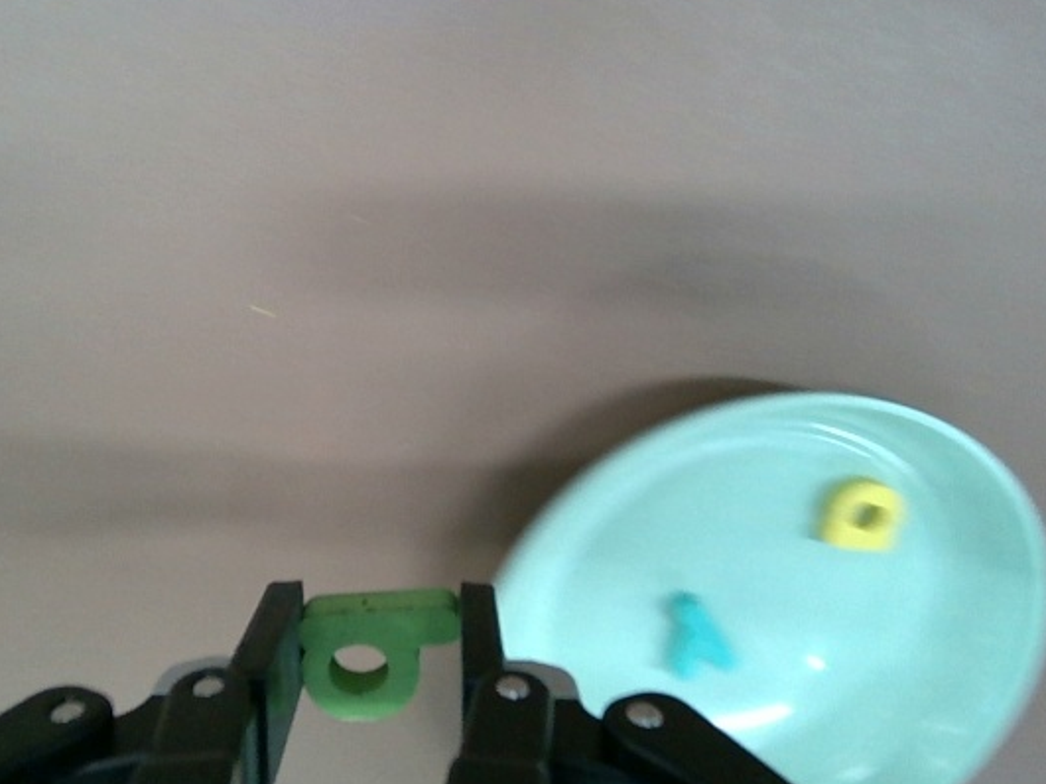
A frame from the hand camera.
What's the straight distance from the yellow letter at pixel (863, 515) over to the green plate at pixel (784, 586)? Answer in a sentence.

Measured in 3D, the distance from the yellow letter to the green plate is 4 cm.

